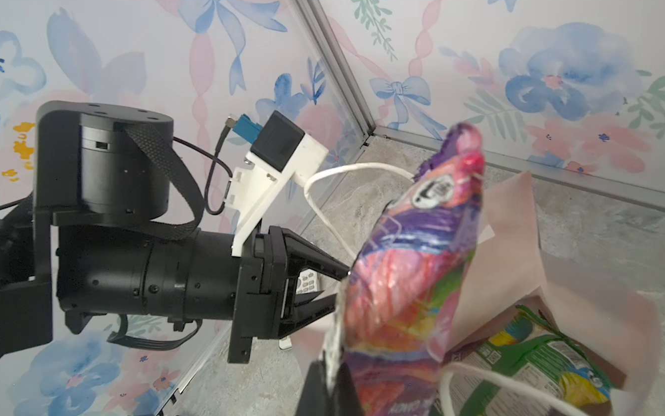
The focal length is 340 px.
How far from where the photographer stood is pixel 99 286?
0.677ft

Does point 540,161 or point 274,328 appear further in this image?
point 540,161

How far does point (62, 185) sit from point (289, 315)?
15.8 cm

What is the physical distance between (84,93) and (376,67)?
0.47 meters

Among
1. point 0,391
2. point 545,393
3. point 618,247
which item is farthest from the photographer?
point 0,391

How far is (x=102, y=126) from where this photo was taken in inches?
7.07

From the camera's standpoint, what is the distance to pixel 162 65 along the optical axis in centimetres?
48.5

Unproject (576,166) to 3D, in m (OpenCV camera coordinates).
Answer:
(0.366, -0.060, 0.503)

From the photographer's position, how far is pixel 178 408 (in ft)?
1.95

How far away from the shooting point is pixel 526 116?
49.8cm

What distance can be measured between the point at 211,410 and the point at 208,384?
0.132 feet

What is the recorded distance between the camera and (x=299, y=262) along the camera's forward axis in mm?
240

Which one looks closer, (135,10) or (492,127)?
(135,10)

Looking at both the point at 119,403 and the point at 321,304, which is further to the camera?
the point at 119,403

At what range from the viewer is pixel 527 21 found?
1.295 ft

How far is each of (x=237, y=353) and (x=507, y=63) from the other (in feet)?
1.54

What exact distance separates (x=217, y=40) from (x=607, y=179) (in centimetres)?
62.1

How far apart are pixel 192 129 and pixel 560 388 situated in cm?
55.8

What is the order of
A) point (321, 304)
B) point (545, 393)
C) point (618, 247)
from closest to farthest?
point (321, 304)
point (545, 393)
point (618, 247)

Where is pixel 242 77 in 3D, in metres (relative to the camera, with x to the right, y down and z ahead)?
(-0.159, -0.215, 0.575)

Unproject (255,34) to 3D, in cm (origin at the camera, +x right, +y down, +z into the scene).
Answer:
(-13.5, -28.3, 56.6)

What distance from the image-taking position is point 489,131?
1.865 ft

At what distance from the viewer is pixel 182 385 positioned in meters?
0.63
